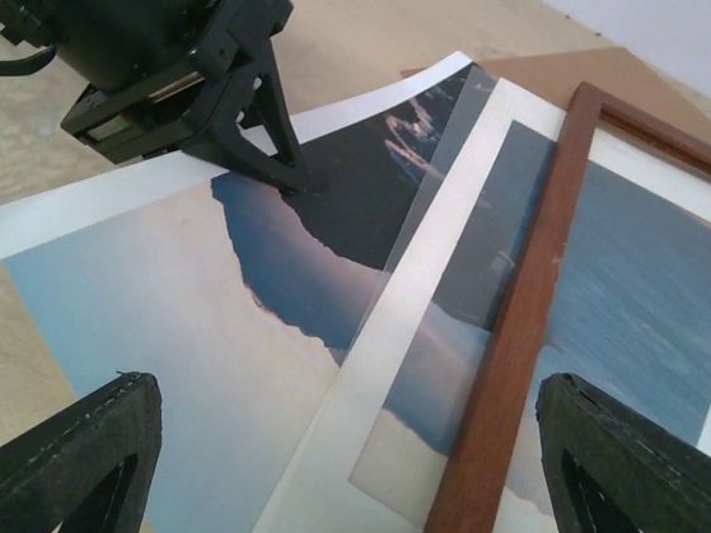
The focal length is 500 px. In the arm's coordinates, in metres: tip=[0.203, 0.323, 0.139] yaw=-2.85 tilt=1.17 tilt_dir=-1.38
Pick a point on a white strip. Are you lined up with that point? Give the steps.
White strip: pixel (314, 495)
Spot straight below the gripper: (269, 523)
Gap right in the image ≈ 0.017 m
Gap up in the image ≈ 0.012 m
Image right, in the arm's axes = (cos(yaw), sin(yaw)) = (cos(-2.85), sin(-2.85)) = (-0.958, -0.287)
Image up, in the arm's axes = (-sin(yaw), cos(yaw)) = (0.287, -0.958)
Move = gap right × image right + gap up × image up = 0.017 × (-0.958, -0.287) + 0.012 × (0.287, -0.958) = (-0.013, -0.016) m
Goal = tip + move = (0.203, 0.323) + (-0.013, -0.016) = (0.190, 0.307) m
Length of the move = √((-0.013)² + (-0.016)²) = 0.021 m
Lined up (within 0.02 m)? 0.021 ≥ 0.02, so no
